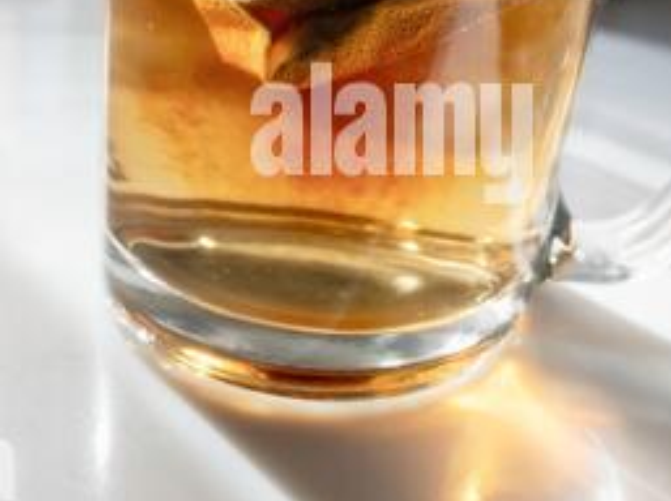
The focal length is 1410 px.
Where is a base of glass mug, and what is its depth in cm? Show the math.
Pixel: (301, 348)
Opposite edges: (124, 327), (479, 358)
Size in pixels = √((479 - 124)² + (358 - 327)²) = 356 px
True size ≈ 5.9 cm
Distance = focal length × true size / size in pixels = 1410 × 5.9 / 356 = 23.4 cm
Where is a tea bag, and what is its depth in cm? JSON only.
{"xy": [285, 1], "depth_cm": 22.8}
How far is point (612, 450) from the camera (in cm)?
23.5
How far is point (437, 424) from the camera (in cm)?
23.2
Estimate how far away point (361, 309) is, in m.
0.234
